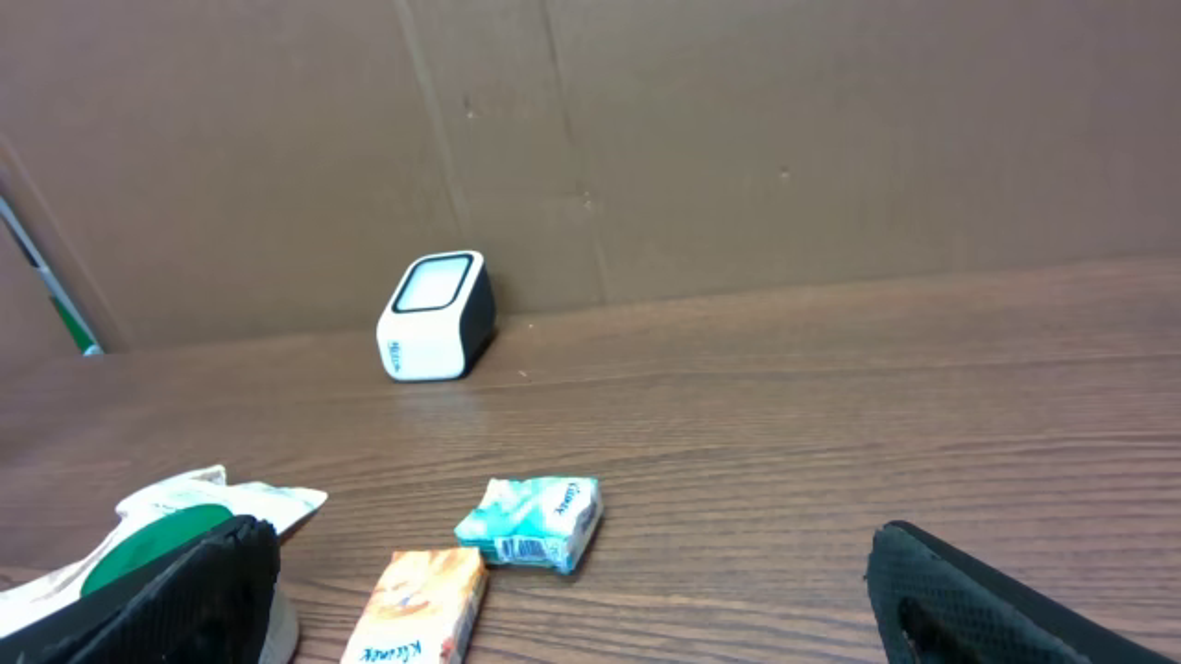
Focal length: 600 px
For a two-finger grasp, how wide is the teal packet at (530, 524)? About 4.7 cm across.
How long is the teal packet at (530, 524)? 7.4 cm, roughly.
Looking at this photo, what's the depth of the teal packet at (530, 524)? About 32.4 cm.
